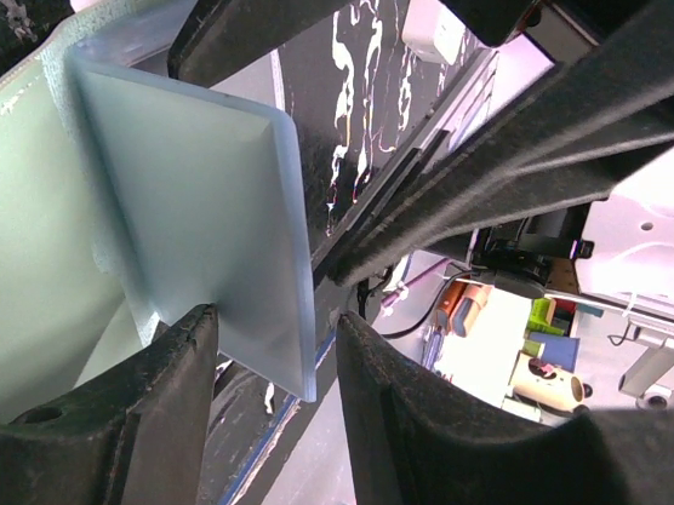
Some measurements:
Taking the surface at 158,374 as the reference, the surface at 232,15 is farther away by 2.2 centimetres.
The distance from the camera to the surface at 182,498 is 9.6 centimetres.
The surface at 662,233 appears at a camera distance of 38.2 centimetres.
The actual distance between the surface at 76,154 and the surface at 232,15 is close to 5.2 centimetres.
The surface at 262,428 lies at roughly 32.4 centimetres from the camera.
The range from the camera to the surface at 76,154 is 12.5 centimetres.
